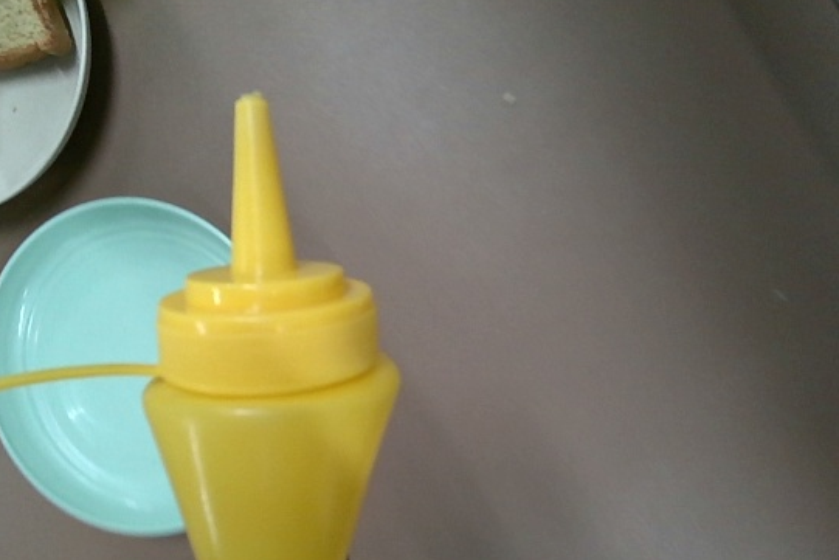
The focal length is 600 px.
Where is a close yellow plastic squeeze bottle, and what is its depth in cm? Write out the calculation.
Pixel: (269, 404)
Endpoints: (152, 383), (378, 447)
Size in pixels = √((378 − 152)² + (447 − 383)²) = 235 px
Real size ≈ 3.4 cm
Distance from the camera = focal length × real size ÷ size in pixels = 600 × 3.4 ÷ 235 = 8.7 cm
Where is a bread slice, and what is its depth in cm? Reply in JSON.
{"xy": [27, 31], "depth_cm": 34.2}
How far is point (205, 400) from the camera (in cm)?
8.1
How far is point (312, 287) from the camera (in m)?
0.08
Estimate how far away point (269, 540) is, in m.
0.09
